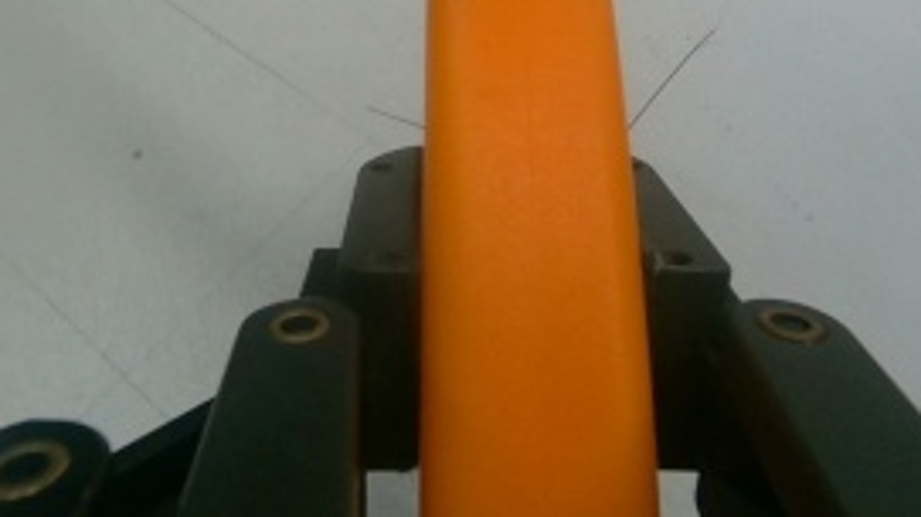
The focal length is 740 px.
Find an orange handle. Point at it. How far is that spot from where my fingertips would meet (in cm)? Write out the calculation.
Where the fingertips would meet: pixel (492, 209), depth ≈ 11.2 cm
Orange handle: pixel (538, 423), depth ≈ 7.1 cm
Ahead = object depth - fingertip depth = 7.1 - 11.2 = -4.1 cm
Right of the fingertips ≈ 0.1 cm
Down from the fingertips ≈ 1.8 cm
Straight-line distance = sqrt(ahead^2 + right^2 + down^2) = sqrt((-4.1)^2 + 0.1^2 + 1.8^2) = 4.5 cm
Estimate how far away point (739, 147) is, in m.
0.22
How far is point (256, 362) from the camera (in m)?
0.07
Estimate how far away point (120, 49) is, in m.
0.24
